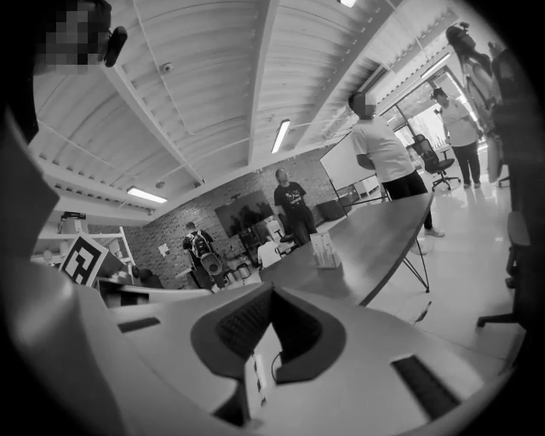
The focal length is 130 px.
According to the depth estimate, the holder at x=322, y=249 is 48cm from the camera.
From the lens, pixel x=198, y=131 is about 186cm away.
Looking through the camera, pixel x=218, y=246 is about 328cm away.
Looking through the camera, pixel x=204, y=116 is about 161cm away.
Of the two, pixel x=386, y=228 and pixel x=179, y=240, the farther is pixel x=179, y=240.
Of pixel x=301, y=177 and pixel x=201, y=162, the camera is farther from pixel x=301, y=177.
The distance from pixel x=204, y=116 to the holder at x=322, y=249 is 242cm.
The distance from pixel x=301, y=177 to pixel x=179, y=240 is 404cm.
